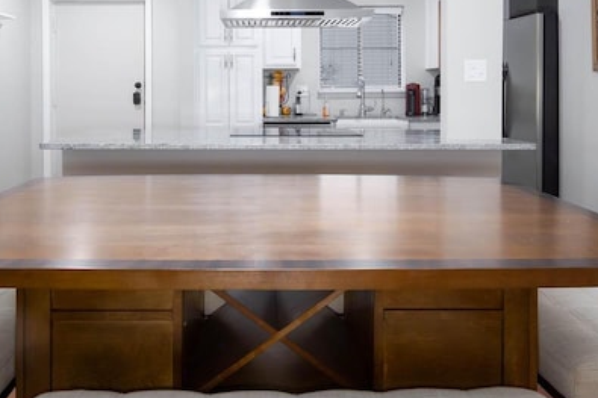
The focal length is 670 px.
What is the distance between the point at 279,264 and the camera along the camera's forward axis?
1051 mm

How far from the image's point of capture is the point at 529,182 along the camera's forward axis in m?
5.01

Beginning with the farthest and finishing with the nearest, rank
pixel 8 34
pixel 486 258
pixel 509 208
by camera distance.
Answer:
1. pixel 8 34
2. pixel 509 208
3. pixel 486 258

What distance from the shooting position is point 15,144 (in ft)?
19.2

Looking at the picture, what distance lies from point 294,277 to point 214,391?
574 mm

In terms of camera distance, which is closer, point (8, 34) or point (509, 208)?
point (509, 208)

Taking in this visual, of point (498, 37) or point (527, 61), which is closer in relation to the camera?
point (498, 37)

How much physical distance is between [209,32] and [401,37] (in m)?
1.86

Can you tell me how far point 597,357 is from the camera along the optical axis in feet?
4.45

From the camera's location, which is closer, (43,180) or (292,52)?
(43,180)

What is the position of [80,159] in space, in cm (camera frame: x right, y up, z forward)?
(-108, 19, 329)

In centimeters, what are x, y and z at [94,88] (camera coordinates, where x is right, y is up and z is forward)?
(-195, 105, 629)

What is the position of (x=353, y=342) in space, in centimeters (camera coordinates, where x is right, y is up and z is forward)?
(13, -34, 164)

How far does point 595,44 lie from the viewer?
4.36 meters

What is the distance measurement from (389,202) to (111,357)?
2.58 feet

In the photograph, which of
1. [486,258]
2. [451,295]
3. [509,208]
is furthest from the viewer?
[509,208]

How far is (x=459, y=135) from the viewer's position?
3.85 m

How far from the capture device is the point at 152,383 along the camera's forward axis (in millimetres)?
1364

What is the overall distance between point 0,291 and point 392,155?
6.97ft

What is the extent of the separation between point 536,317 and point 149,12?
17.9 ft

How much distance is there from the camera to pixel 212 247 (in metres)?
1.16

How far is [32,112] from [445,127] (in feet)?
13.5

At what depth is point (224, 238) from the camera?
1.24 metres
